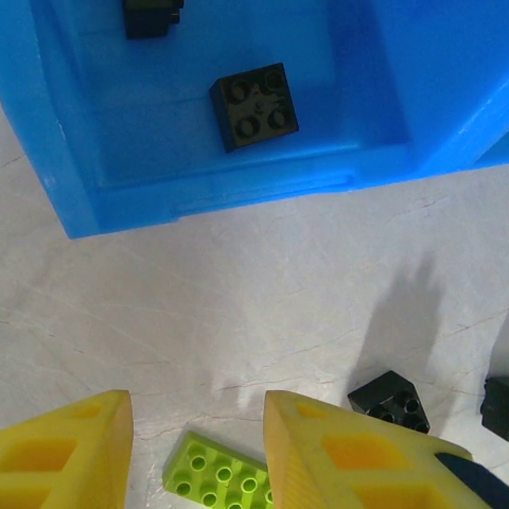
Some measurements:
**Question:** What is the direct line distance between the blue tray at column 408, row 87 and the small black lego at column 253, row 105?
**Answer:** 6.4cm

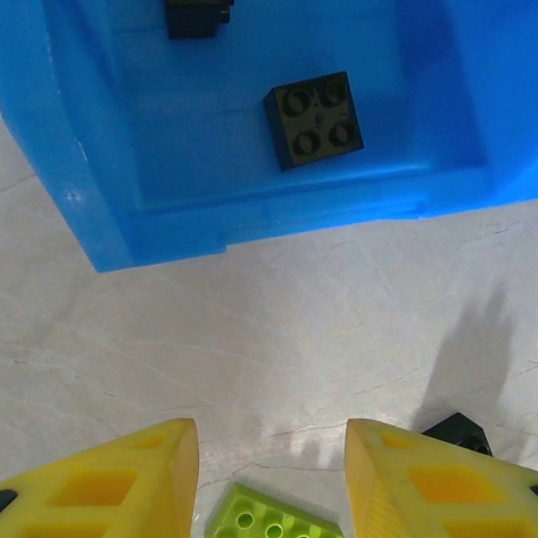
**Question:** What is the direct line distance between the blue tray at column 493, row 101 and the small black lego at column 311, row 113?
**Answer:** 6.6cm

